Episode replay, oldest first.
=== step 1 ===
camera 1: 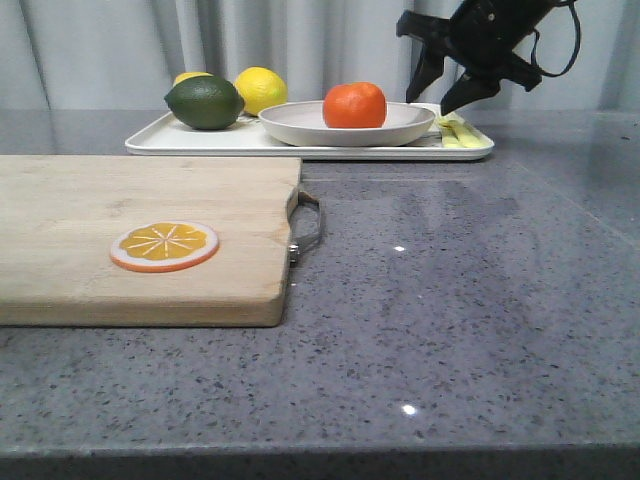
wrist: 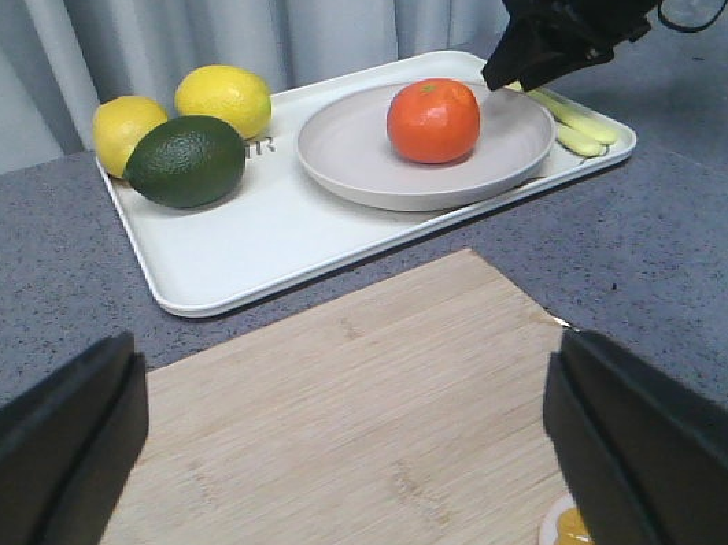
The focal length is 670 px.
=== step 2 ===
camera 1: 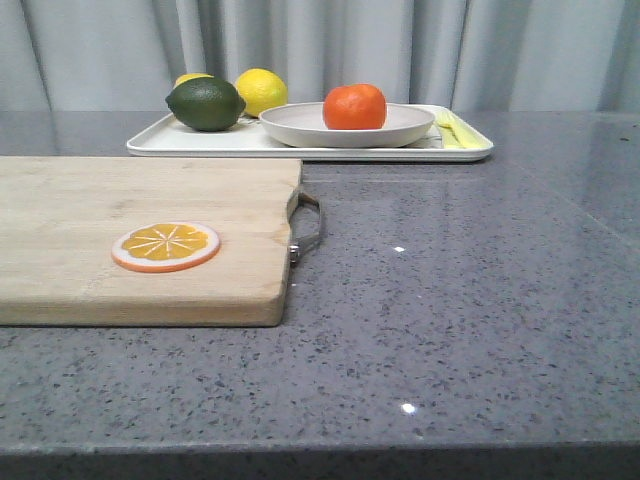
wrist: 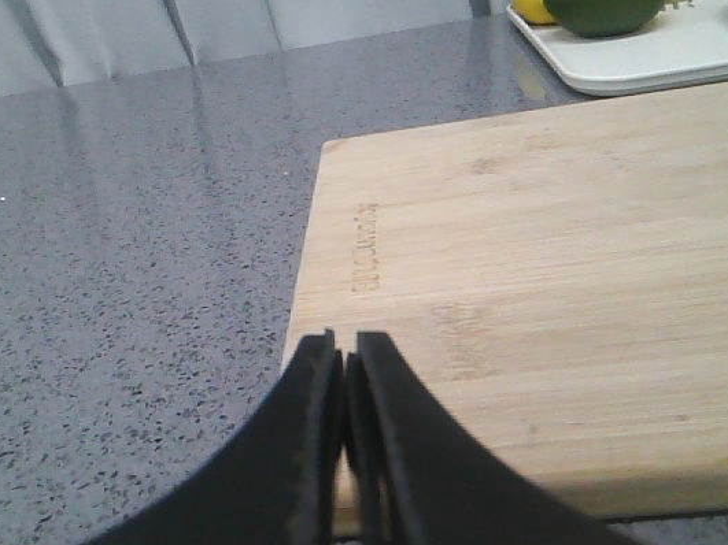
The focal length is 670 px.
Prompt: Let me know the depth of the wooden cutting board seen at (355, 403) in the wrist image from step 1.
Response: Depth: 33.0 centimeters.

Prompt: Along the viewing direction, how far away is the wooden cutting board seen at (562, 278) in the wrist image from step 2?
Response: The depth is 22.5 centimeters.

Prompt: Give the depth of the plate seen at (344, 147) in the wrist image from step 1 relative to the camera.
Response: Roughly 56.4 centimeters.

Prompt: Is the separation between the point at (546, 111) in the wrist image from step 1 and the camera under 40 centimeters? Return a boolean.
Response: False

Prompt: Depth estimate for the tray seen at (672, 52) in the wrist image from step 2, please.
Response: Depth: 44.8 centimeters.

